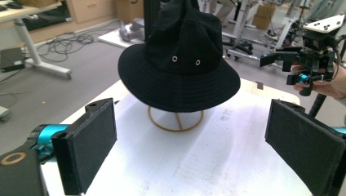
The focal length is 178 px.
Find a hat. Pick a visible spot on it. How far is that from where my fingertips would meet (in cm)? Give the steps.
Where the fingertips would meet: at (188, 109), depth ~ 11.4 cm
Hat: at (179, 61), depth ~ 30.4 cm
Ahead = object depth - fingertip depth = 30.4 - 11.4 = 19.0 cm
Right of the fingertips ~ 0.2 cm
Down from the fingertips ~ -6.9 cm
Total distance = sqrt(ahead**2 + right**2 + down**2) = sqrt(19.0**2 + 0.2**2 + (-6.9)**2) = 20.2 cm
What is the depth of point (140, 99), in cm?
31.9
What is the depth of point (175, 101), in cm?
30.6
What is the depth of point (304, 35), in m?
0.366
